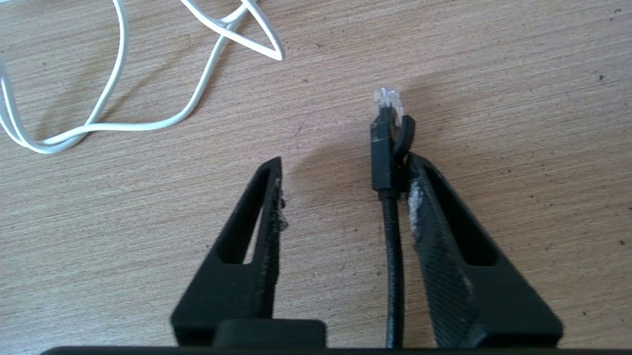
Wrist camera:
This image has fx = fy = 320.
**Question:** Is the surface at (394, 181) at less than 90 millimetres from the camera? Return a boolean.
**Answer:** false

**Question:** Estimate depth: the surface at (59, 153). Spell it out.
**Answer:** one hundred fifty-three millimetres

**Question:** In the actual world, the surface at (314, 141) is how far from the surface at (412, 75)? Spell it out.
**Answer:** fifty-one millimetres

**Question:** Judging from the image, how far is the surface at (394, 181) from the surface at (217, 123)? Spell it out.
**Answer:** eighty-three millimetres

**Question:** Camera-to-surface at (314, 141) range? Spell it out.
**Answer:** one hundred thirty-eight millimetres

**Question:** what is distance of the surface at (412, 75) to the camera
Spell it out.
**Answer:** one hundred thirty-nine millimetres

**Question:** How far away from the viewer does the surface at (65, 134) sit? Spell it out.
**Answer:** one hundred fifty-three millimetres

